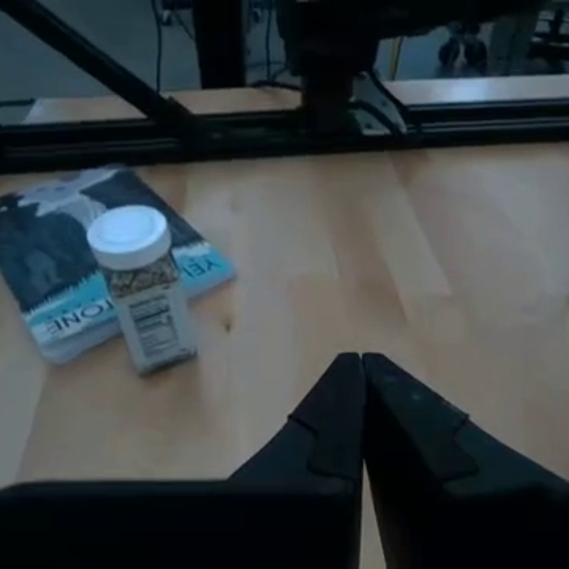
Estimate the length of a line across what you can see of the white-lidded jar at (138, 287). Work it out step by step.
Physical span ≈ 3.9 cm
Edge pixels: (113, 297), (177, 273)
Span in pixels = √((177 - 113)² + (297 - 273)²) = 68 px
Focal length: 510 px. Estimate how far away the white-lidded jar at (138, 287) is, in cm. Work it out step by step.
Depth = focal length × physical span / span in pixels = 510 × 3.9 / 68 = 29.2 cm
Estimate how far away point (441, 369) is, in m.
0.36
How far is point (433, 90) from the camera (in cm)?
68.0
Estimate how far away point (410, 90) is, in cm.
68.2
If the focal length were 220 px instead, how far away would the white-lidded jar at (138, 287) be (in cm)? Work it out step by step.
Depth = focal length × physical span / span in pixels = 220 × 3.9 / 68 = 12.6 cm
